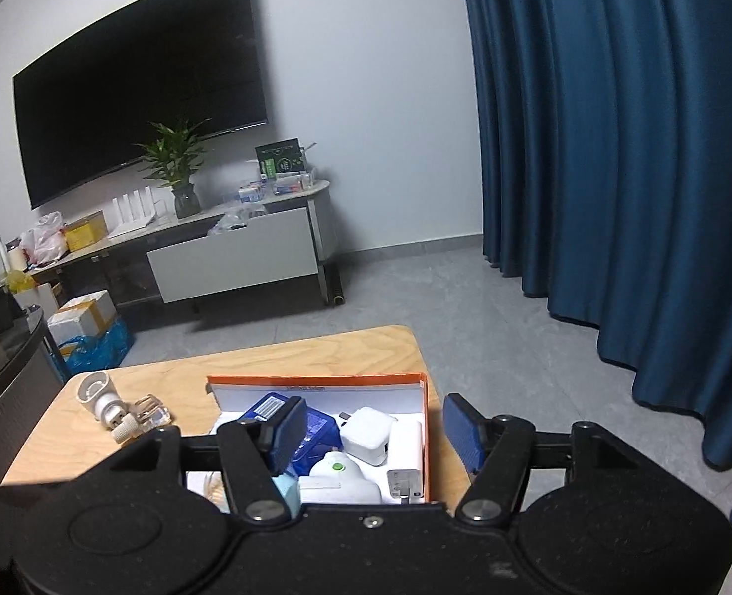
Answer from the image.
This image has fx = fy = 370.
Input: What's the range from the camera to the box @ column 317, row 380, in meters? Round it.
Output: 0.32
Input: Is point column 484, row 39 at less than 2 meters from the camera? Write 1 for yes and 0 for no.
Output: 1
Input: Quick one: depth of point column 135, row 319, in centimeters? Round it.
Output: 148
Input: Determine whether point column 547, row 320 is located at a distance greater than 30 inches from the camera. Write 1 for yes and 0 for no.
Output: 1
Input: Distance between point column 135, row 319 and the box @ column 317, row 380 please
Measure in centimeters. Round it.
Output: 155
